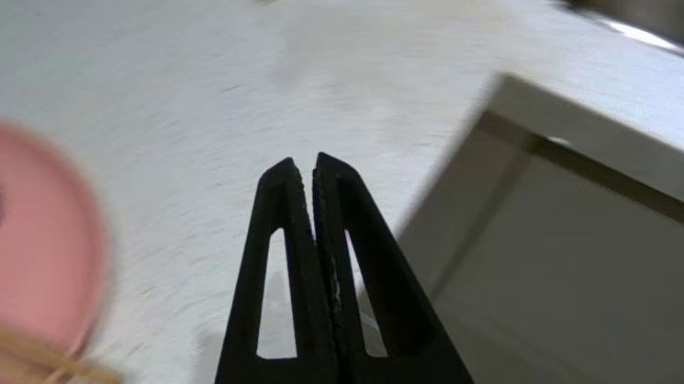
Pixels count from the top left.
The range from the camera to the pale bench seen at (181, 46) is 0.413 meters.
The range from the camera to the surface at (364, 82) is 0.419 meters.
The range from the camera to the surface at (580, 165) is 0.482 meters.
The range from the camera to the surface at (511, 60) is 0.458 meters.
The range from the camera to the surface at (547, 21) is 0.496 meters.
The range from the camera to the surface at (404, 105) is 0.410 meters.
